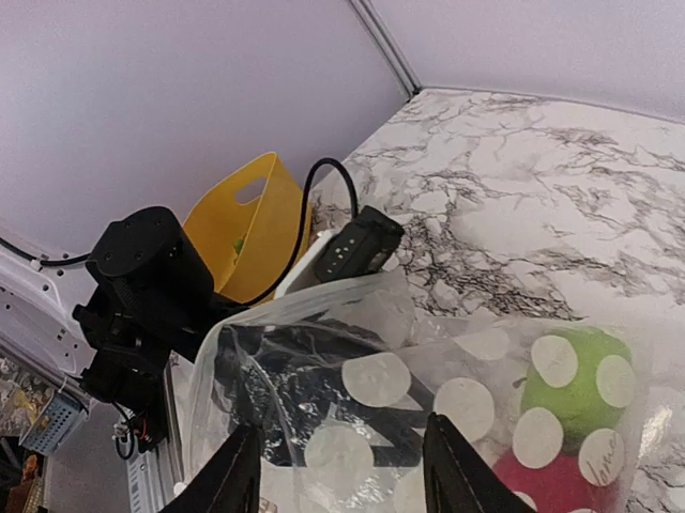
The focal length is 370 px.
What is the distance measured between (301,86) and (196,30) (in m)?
0.229

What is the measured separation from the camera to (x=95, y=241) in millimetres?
588

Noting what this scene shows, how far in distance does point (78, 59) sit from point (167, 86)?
173 mm

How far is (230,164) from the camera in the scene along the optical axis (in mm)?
660

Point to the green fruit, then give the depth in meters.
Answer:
(566,390), 0.149 meters

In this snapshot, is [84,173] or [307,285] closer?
[307,285]

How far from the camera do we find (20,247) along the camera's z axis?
0.786 ft

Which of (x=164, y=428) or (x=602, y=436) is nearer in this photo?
(x=602, y=436)

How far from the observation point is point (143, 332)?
0.247 meters

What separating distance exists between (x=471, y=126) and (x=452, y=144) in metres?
0.046

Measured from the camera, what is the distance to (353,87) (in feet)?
2.324

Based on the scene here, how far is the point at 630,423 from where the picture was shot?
0.175m

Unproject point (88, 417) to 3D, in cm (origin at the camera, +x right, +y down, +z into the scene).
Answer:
(-54.2, 36.2, 63.4)

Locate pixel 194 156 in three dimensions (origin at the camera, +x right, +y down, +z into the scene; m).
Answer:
(-0.254, -0.177, 0.624)

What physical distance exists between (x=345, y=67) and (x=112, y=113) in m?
0.454

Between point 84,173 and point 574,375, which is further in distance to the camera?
point 84,173

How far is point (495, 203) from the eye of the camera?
38.3cm

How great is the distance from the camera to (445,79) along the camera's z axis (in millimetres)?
646
